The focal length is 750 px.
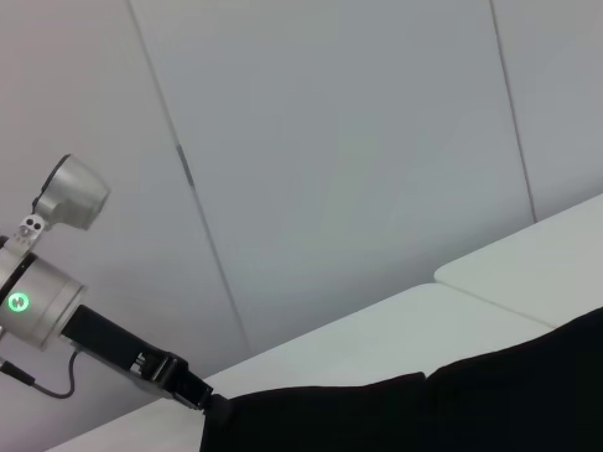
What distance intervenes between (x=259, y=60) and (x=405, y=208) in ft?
0.81

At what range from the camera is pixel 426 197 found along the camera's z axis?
89.8 centimetres

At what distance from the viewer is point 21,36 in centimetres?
71.9

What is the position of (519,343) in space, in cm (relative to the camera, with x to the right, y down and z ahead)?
(19.2, 10.4, 65.4)

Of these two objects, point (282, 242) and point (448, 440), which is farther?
point (282, 242)

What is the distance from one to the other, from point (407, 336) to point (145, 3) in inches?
16.39

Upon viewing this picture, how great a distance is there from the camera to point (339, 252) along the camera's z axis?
2.868 ft

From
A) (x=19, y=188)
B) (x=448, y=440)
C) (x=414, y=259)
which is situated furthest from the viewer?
(x=414, y=259)

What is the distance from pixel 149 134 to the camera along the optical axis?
0.78 metres

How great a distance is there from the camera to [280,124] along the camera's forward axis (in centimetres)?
81.9

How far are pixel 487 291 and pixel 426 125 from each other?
0.22 m

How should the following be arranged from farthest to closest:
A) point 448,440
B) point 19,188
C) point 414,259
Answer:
point 414,259, point 19,188, point 448,440

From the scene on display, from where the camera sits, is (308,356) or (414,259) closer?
(308,356)

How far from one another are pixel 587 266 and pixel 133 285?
18.65 inches

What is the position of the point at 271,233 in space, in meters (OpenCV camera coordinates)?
(-0.033, 0.008, 0.843)

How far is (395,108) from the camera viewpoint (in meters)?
0.86

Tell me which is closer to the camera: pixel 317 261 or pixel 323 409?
pixel 323 409

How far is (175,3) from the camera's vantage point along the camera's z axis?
0.76m

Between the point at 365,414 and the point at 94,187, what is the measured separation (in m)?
0.28

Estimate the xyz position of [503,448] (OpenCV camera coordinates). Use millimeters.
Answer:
(138, 153, 512)

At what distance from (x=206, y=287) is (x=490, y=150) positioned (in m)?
0.38

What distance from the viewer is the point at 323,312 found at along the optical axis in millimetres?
882

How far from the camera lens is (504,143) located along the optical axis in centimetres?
92.0
